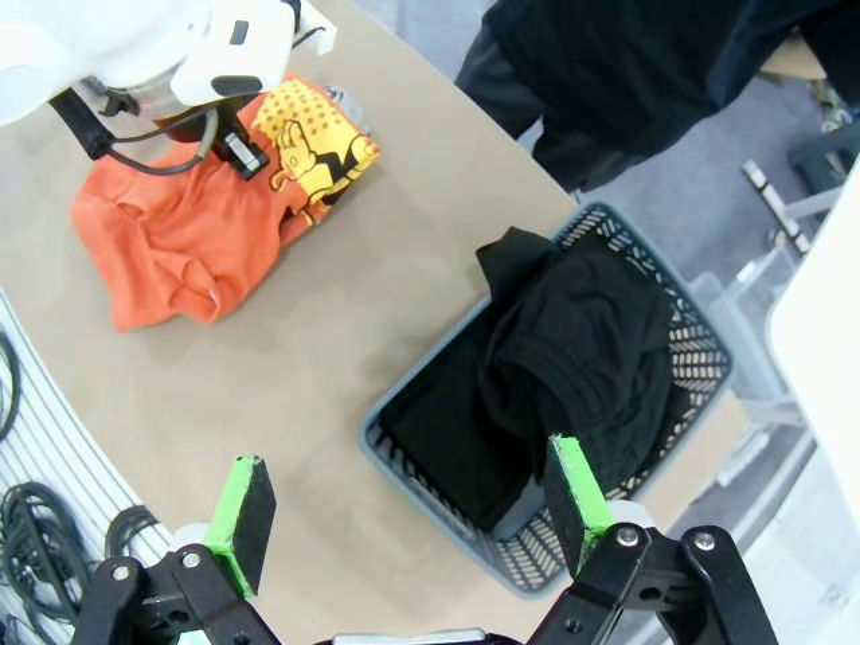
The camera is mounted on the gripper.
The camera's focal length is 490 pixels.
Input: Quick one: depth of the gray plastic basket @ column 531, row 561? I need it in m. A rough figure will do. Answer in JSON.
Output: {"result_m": 0.43}
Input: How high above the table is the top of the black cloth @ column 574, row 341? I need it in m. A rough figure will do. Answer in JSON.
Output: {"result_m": 0.18}
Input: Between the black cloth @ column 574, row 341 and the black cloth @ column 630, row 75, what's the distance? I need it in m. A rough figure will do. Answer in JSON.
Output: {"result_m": 0.37}
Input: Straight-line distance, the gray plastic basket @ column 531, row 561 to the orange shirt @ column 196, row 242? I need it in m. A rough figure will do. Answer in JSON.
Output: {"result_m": 0.45}
